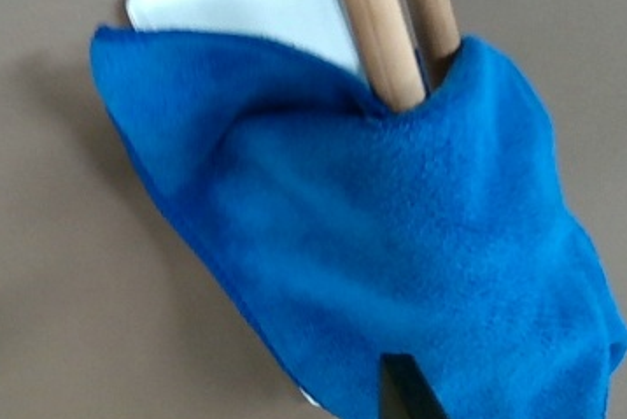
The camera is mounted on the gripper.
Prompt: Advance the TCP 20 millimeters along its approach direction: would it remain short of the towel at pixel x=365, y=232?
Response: Yes

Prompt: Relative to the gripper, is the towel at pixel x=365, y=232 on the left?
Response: No

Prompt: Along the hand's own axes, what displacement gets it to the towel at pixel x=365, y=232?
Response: Right 55 millimeters, then up 20 millimeters, then forward 52 millimeters

